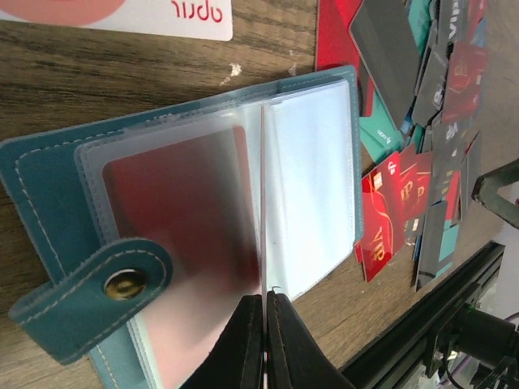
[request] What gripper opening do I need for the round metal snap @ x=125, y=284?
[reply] 1.0 centimeters
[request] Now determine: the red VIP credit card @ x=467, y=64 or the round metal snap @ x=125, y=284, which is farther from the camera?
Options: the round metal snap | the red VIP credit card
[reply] the red VIP credit card
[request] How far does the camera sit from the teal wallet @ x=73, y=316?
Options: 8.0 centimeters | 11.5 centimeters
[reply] 8.0 centimeters
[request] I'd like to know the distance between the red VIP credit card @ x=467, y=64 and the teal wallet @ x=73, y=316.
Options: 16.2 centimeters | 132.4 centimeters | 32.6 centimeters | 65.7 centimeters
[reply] 32.6 centimeters
